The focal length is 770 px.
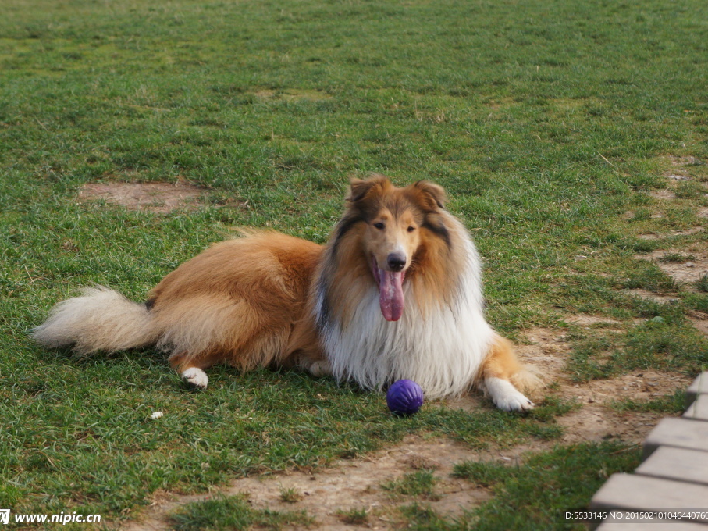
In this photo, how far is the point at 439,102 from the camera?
35.0 ft

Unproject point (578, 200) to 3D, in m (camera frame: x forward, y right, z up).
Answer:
(7.40, 2.13, 0.62)

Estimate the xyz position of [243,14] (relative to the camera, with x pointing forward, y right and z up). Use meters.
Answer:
(16.70, -2.38, 5.43)

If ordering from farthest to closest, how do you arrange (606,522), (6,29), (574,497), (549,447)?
(6,29), (549,447), (574,497), (606,522)

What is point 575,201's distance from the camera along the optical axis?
7.38 meters

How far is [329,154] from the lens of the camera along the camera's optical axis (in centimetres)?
843

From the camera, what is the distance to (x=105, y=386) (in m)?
4.24

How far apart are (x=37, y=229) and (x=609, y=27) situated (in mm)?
11807

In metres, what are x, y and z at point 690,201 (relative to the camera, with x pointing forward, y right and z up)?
(7.32, 3.14, 0.60)

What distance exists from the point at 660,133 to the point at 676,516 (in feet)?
25.9

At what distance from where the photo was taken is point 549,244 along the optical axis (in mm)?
6450

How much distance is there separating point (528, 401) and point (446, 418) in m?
0.43

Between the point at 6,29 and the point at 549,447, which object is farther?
the point at 6,29

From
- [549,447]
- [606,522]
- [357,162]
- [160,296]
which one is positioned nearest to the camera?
[606,522]

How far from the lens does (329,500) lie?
3.24 meters

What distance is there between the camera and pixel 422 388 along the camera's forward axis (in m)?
4.25

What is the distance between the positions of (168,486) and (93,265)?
301 cm

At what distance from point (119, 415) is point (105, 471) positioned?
503 mm

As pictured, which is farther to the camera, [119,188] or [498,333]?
[119,188]

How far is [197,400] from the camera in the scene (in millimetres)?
4145

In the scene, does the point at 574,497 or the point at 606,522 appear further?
the point at 574,497

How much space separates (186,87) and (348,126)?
290cm

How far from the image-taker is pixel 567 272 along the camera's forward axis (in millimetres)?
5935
